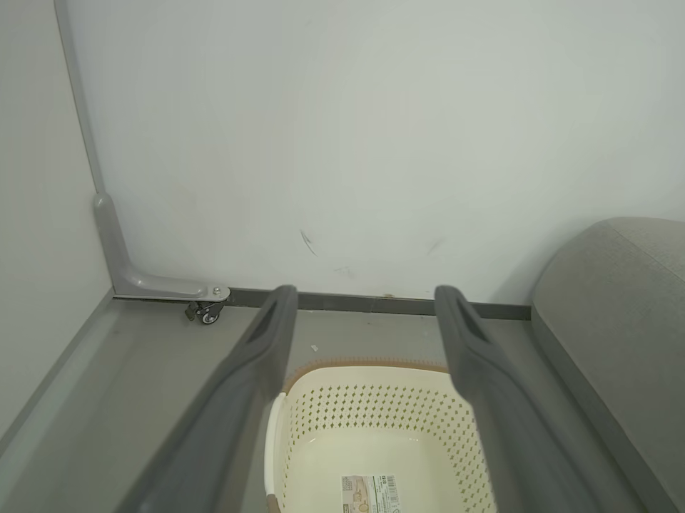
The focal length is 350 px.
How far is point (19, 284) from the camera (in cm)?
40.2
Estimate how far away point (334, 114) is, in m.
0.547
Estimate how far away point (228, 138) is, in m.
0.551
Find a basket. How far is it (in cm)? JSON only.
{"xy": [371, 435], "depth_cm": 54.4}
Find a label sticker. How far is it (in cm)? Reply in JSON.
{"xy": [368, 490], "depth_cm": 48.4}
